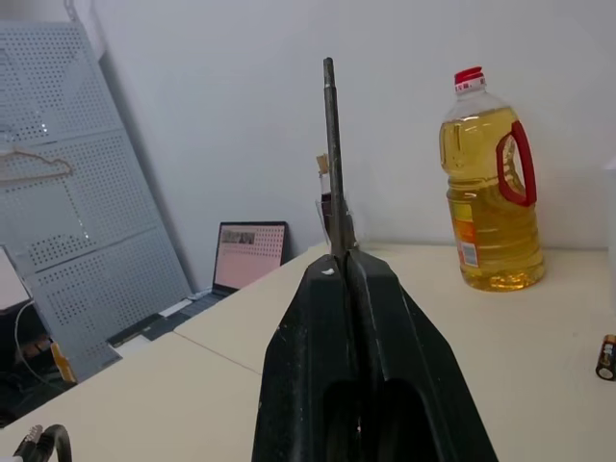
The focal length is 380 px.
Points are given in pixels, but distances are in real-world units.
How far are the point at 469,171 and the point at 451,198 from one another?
0.136ft

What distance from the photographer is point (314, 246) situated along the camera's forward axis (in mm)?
854

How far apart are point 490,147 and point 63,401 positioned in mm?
653

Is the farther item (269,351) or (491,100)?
(491,100)

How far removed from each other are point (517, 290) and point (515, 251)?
0.165 feet

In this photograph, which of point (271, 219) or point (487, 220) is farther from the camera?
point (271, 219)

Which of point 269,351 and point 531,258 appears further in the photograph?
point 531,258

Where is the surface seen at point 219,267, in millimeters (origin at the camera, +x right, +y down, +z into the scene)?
(-264, 113, 1197)

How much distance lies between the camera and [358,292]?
7.8 cm

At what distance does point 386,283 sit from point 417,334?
0.012 m

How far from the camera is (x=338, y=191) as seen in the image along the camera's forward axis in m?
0.102

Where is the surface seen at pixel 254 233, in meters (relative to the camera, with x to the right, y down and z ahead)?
(-0.137, 0.006, 1.066)

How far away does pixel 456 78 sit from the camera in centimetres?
44.3

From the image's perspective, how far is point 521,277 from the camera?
46.0cm

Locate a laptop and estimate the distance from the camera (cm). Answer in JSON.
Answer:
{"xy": [248, 254], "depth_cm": 108.3}

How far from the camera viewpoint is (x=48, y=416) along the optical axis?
1.634ft

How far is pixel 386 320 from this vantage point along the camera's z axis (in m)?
0.067

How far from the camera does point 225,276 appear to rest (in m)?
1.170
